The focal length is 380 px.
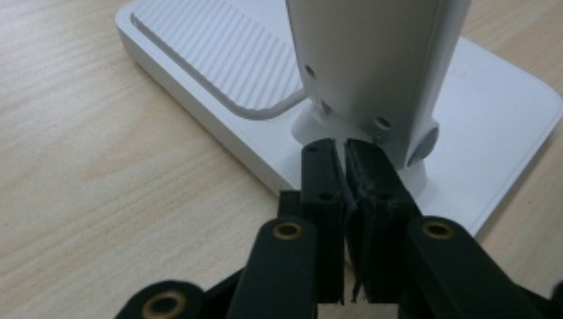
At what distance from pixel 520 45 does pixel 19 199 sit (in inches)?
9.35

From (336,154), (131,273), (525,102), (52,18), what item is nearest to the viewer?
(336,154)

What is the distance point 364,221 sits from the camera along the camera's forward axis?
7.7 centimetres

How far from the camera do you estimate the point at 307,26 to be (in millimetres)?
69

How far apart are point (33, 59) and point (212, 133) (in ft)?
0.32

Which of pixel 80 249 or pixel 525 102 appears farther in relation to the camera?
pixel 525 102

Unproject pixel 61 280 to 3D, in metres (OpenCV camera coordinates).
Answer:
(-0.066, 0.036, 0.118)

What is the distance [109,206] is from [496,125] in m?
0.14

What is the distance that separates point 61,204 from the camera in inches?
5.22

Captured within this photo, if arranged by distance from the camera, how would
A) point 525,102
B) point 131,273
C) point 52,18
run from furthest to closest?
1. point 52,18
2. point 525,102
3. point 131,273

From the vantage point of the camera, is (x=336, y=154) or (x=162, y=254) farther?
(x=162, y=254)

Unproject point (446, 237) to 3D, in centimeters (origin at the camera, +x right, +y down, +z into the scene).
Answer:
(3.0, 1.4, 6.6)

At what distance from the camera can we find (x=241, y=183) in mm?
138

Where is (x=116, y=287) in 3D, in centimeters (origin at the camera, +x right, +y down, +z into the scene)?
(-4.9, 3.8, 11.7)

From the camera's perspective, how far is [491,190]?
0.386 ft

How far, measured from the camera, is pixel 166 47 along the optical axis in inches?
5.92

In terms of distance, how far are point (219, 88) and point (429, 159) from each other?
0.256 ft

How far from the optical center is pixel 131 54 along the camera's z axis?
16.7 cm

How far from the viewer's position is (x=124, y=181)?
0.453 feet

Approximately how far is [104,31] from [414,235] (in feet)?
0.60

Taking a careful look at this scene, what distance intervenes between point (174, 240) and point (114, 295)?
0.074 feet

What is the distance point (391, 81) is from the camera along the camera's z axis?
6.3 cm

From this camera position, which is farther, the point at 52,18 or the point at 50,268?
the point at 52,18
